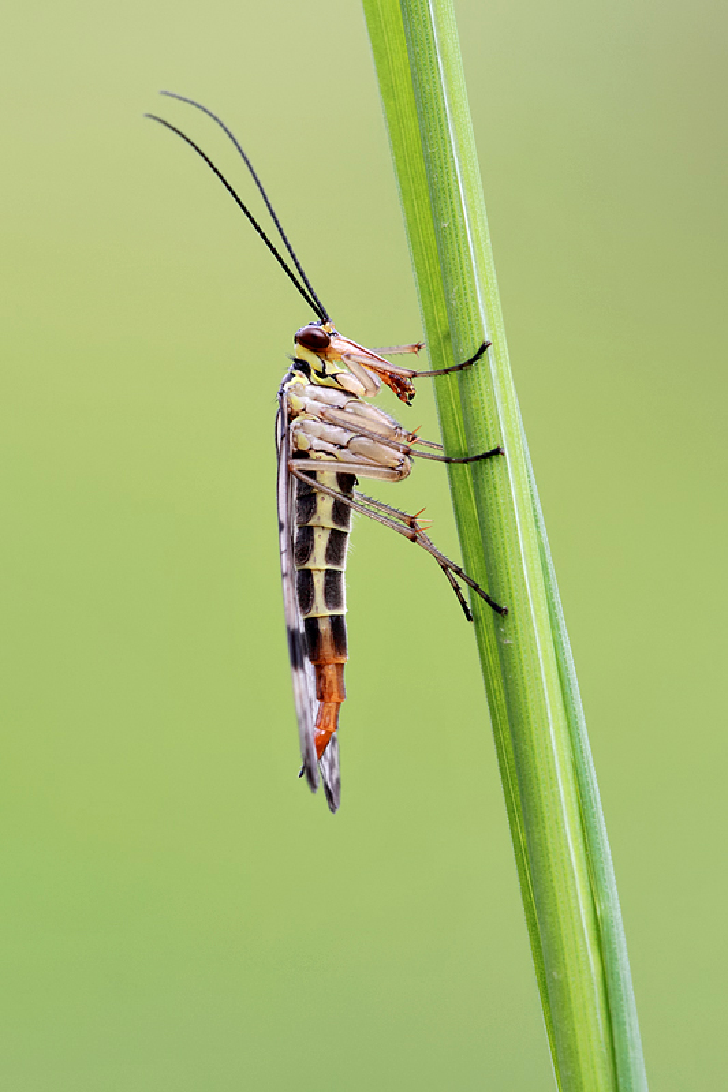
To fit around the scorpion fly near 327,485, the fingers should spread 0.008 m.
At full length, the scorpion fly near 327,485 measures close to 0.024 m.
